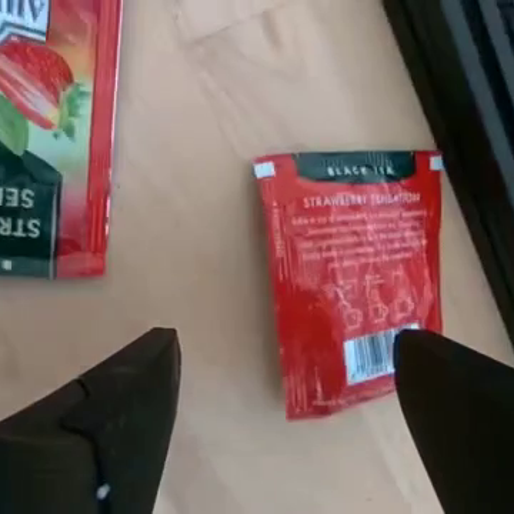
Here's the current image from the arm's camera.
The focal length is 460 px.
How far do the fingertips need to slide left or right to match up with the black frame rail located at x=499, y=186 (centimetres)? right by 6.8 centimeters
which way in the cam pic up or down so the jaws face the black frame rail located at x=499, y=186 up
